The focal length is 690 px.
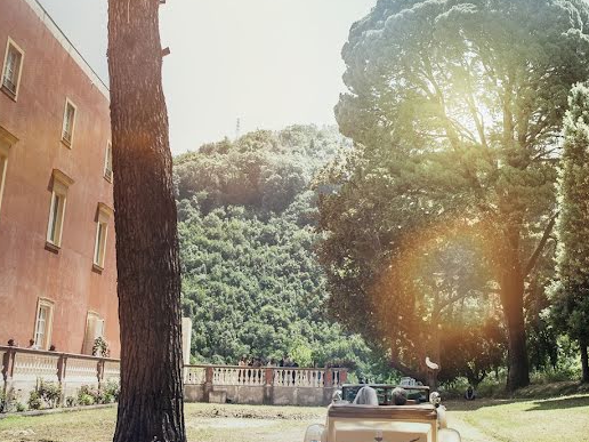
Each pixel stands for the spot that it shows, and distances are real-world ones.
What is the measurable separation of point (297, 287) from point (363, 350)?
32.9ft

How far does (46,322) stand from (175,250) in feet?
59.8

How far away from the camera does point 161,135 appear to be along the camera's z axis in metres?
8.96

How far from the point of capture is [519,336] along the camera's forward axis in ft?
104

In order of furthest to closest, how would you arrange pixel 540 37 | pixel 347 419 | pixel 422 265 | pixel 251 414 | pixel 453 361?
pixel 453 361 → pixel 422 265 → pixel 540 37 → pixel 251 414 → pixel 347 419

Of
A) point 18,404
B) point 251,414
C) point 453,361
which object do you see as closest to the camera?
point 18,404

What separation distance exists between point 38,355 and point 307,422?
7943 millimetres

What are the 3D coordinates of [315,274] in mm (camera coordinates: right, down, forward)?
(2428, 5845, 76781)

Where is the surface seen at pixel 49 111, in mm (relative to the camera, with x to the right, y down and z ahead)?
(-8346, -3805, 24830)

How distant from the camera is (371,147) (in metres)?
33.6

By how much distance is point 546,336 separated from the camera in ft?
130

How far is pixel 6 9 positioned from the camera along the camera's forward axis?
21293 millimetres

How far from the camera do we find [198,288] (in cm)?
7091

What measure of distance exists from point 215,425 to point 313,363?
50.7 metres

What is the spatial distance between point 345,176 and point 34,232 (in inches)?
674

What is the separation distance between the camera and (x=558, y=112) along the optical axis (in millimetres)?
29311

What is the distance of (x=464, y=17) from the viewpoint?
2950 cm

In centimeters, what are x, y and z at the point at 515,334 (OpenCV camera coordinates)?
(1027, 527, 3163)

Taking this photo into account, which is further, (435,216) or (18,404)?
(435,216)

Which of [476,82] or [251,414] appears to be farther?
[476,82]

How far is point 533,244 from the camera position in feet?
118

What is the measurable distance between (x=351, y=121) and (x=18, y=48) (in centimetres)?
1626
